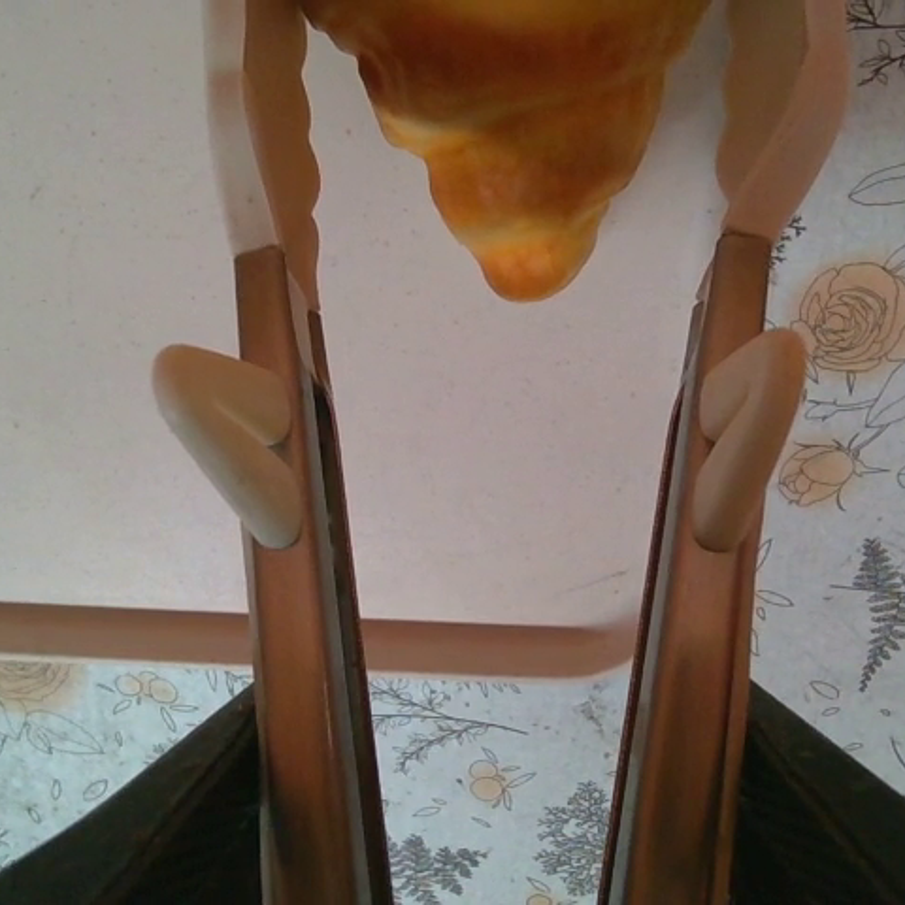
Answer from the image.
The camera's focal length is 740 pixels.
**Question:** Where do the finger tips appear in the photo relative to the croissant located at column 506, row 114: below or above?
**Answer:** Below

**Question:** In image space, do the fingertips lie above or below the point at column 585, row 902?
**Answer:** Above

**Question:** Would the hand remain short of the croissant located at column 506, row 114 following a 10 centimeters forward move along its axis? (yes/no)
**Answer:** No

